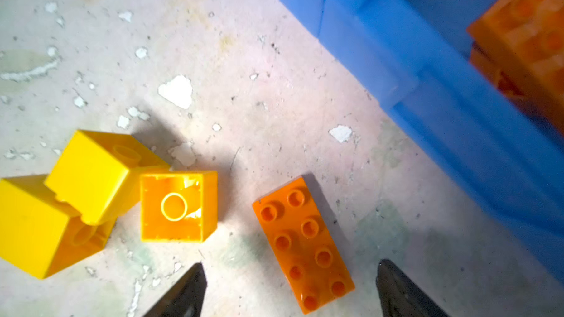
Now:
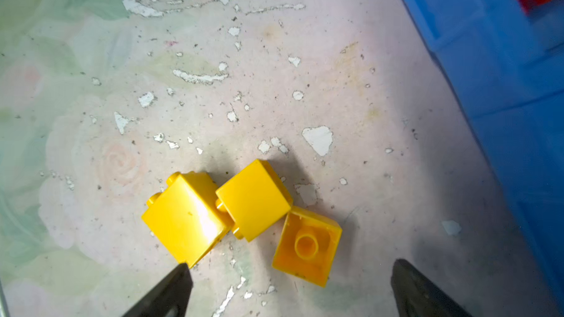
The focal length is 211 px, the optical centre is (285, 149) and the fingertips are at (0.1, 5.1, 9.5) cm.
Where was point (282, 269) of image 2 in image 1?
[154, 239]
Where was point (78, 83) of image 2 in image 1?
out of view
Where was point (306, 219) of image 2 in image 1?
[165, 178]
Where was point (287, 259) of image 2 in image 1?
[157, 227]
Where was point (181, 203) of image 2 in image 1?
[12, 209]
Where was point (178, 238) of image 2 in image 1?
[24, 249]
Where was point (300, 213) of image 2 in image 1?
[158, 174]
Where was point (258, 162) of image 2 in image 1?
[79, 132]
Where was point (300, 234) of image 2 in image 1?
[164, 195]
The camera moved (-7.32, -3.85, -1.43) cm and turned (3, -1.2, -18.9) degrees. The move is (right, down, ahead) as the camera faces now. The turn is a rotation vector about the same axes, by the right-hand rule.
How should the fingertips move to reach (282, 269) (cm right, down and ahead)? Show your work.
Match in image 1: (154, 239)
Lens distortion: small
Without the rotation = (154, 239) rotated by (-3, 1.2, 18.9) degrees = (134, 203)
Disparity in x = 134 - 282 = -148 px
Pixels from centre = 134 - 285 = -151 px
Depth = (focal length * move right - pixels from centre * move ahead) / disparity = (211 * (-7.32) - (-151) * (-1.43)) / (-148) = (-1544.52 - 215.93) / (-148) = -1760.45 / (-148) = 11.9 cm
Right of the camera ≈ -0.1 cm
Down from the camera ≈ 6.4 cm
Offset = (right, down, depth) - fingertips = (-0.1, 6.4, 11.9) - (0.1, 5.1, 9.5) = (-0.2, 1.3, 2.4) cm
Between the fingers? no
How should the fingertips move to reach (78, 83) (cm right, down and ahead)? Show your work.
Match in image 1: out of view, so can't triangulate
Depth by eye ≈ 15.9 cm
Right of the camera ≈ -15.7 cm
Down from the camera ≈ -4.7 cm
Offset = (right, down, depth) - fingertips = (-15.7, -4.7, 15.9) - (0.1, 5.1, 9.5) = (-15.8, -9.8, 6.4) cm
Between the fingers? no
